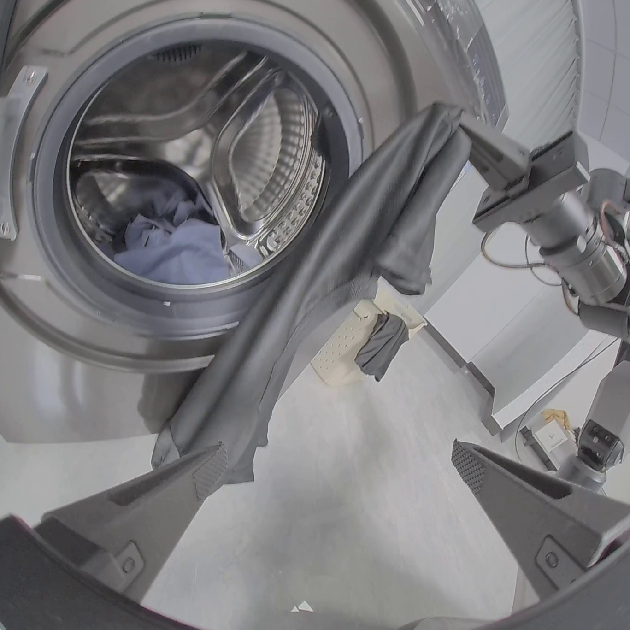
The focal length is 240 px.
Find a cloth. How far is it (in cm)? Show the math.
Position in the image: (376, 355)
Endpoints: (364, 373), (399, 317)
Size in the image = √((399 − 364)² + (373 − 317)²) = 66 px
Physical size ≈ 20.2 cm
Distance from the camera = focal length × physical size ÷ size in the image = 240 × 20.2 ÷ 66 = 73.5 cm
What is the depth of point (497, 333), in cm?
211.0
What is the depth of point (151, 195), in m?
0.366
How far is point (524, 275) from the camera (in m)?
1.900
